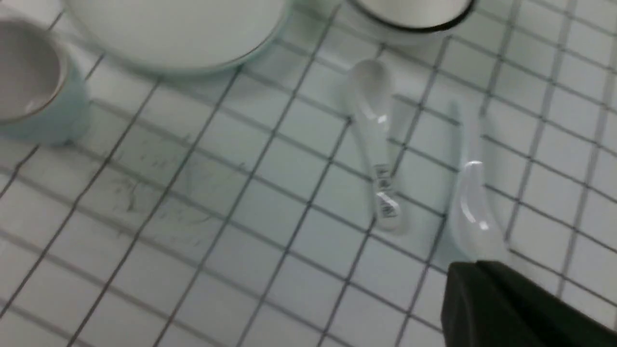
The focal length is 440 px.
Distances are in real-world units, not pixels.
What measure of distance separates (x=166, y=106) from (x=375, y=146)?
17.0 cm

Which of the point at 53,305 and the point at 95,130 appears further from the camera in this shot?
the point at 95,130

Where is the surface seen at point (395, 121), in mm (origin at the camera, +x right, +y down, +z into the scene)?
(67, -51, 371)

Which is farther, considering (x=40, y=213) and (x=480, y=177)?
(x=480, y=177)

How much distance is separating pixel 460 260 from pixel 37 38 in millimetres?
340

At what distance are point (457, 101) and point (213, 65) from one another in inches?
8.26

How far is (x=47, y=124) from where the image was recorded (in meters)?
0.283

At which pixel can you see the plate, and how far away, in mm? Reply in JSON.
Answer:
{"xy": [178, 33], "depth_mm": 358}

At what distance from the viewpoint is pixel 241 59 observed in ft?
1.147

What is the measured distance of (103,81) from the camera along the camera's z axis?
0.348 m

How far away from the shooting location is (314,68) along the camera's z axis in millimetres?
376

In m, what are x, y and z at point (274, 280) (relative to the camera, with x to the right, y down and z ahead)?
(-0.031, 0.073, 0.320)

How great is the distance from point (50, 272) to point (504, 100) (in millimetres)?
386

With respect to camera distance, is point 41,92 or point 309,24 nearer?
point 41,92

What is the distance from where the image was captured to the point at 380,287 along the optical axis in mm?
328

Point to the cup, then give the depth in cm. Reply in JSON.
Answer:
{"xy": [28, 82], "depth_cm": 33.0}

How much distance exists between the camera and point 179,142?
1.120ft

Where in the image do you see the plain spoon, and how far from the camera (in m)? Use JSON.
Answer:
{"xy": [475, 216], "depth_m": 0.354}

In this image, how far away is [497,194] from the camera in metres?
0.363

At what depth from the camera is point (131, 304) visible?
304 mm
